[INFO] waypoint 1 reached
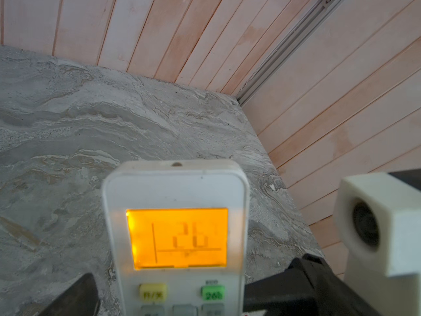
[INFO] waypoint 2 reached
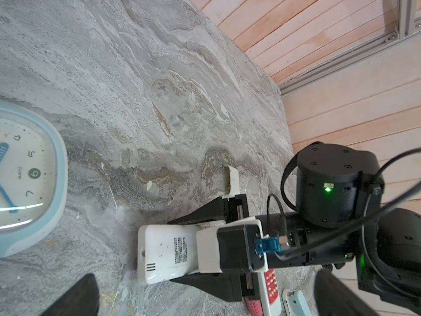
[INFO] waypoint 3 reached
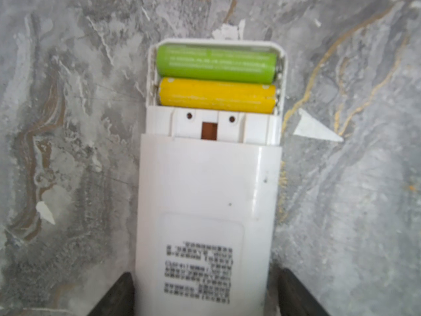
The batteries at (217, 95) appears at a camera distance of 79 mm.
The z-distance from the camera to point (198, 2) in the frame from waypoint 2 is 503 mm.
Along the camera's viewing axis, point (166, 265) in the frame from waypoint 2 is 234 mm out.
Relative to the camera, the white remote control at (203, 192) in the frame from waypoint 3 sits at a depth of 78 mm.
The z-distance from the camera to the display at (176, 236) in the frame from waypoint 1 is 80 mm.
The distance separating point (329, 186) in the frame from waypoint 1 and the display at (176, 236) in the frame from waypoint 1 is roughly 650 mm.
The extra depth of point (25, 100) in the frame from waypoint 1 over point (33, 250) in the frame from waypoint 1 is 76 mm.
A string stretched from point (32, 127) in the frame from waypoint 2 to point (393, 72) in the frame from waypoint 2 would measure 906 mm.
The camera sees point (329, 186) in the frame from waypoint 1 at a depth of 628 mm.
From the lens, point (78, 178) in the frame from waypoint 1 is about 300 mm away.
